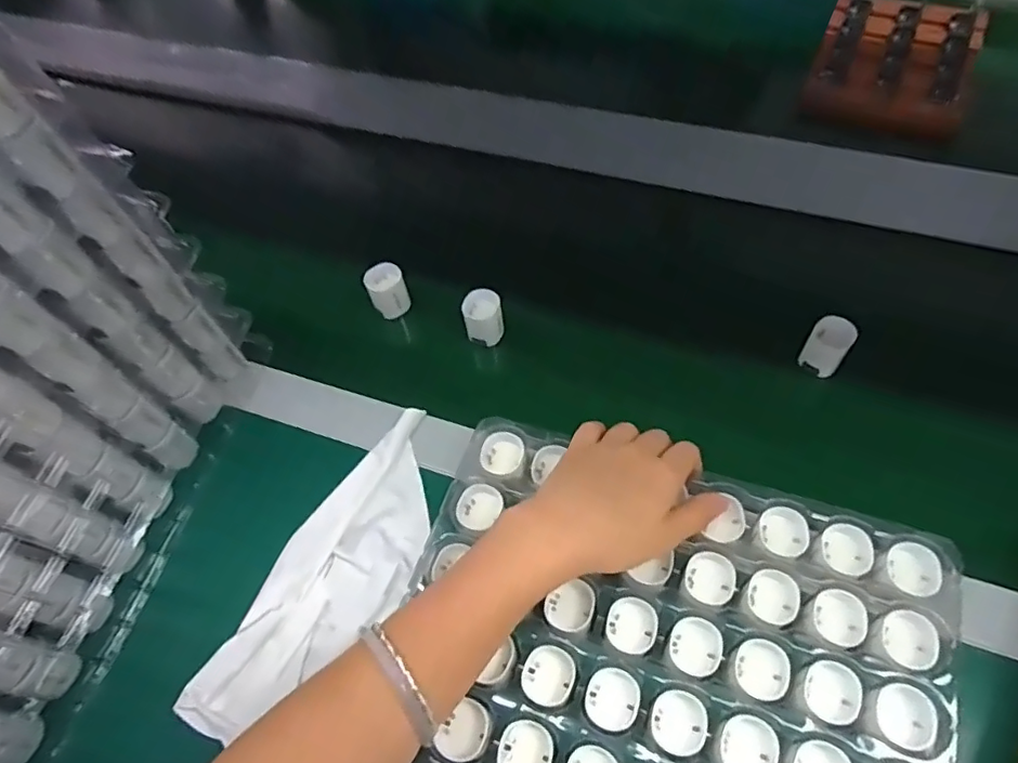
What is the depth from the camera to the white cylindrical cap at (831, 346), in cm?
45.2
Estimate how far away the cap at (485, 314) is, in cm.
48.8
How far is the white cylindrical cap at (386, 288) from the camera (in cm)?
50.9
